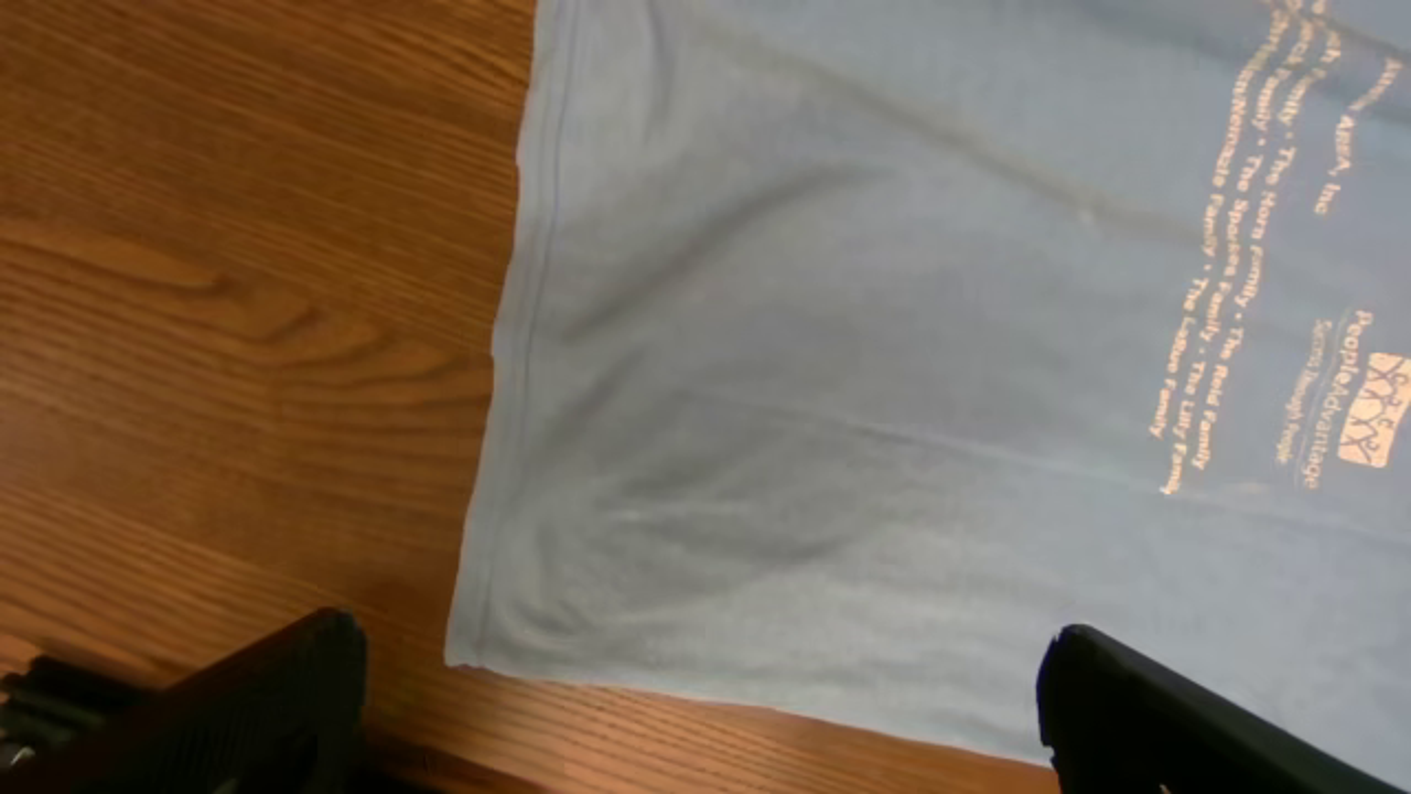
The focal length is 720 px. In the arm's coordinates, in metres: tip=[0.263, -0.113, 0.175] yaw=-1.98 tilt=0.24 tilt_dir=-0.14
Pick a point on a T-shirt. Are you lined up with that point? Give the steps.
T-shirt: pixel (953, 329)
Where the gripper would land: (738, 382)
Gap right in the picture ≈ 0.079 m
Gap up in the picture ≈ 0.022 m
Picture right, in the arm's axes = (cos(yaw), sin(yaw)) = (cos(-1.98), sin(-1.98)) = (-0.398, -0.917)
Picture up, in the arm's axes = (-sin(yaw), cos(yaw)) = (0.917, -0.398)
Move = gap right × picture right + gap up × picture up = 0.079 × (-0.398, -0.917) + 0.022 × (0.917, -0.398) = (-0.011, -0.081) m
Goal = tip + move = (0.263, -0.113) + (-0.011, -0.081) = (0.252, -0.194) m
Distance to move = √((-0.011)² + (-0.081)²) = 0.082 m
Lined up (within 0.02 m)? 0.082 ≥ 0.02, so no
